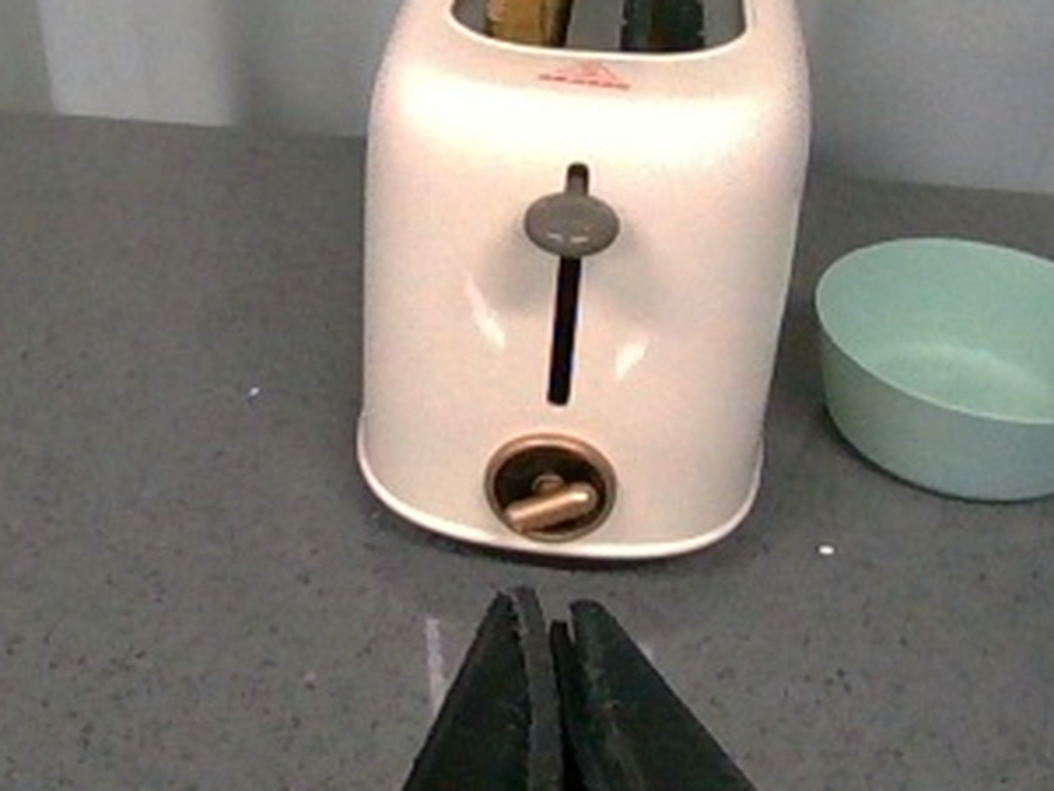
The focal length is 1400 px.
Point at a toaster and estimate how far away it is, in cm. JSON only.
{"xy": [579, 201], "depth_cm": 35.2}
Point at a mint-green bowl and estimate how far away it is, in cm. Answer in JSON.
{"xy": [985, 369], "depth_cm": 54.3}
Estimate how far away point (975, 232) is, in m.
0.657
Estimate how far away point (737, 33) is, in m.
0.413
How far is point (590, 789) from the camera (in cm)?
8.1
